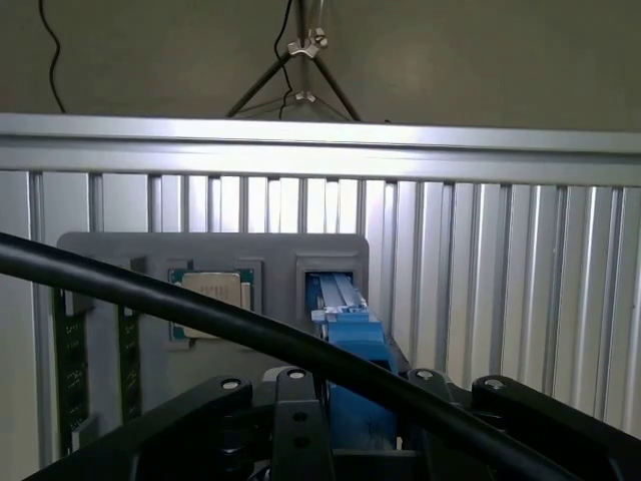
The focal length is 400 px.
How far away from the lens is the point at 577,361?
0.284 meters

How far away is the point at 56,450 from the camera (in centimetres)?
24.9

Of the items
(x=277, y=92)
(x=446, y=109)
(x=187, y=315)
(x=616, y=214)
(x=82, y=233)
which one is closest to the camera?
(x=187, y=315)

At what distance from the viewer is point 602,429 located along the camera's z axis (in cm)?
8.2

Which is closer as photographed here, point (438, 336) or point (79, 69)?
point (438, 336)

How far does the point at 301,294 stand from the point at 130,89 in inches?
42.43

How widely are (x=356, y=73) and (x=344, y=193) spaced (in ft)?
3.134

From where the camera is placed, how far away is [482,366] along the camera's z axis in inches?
11.07

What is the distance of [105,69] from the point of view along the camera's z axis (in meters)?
1.069

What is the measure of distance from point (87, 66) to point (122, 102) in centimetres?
13.6

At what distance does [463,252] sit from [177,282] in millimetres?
193

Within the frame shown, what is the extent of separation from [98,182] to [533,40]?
1284 millimetres

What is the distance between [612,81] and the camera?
1.144 metres

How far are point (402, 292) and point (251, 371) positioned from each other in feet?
0.384

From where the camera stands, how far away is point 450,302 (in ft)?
0.908

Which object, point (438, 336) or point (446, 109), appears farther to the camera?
point (446, 109)

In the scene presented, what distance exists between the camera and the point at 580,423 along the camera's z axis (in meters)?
0.084

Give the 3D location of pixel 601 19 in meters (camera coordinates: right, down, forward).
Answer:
(0.822, -0.658, 1.141)

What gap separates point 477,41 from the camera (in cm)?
112.5

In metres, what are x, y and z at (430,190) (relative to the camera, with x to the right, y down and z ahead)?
(0.076, -0.037, 0.273)

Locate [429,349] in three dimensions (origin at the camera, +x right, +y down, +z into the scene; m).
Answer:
(0.077, 0.074, 0.279)

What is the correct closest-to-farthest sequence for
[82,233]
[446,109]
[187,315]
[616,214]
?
[187,315], [82,233], [616,214], [446,109]
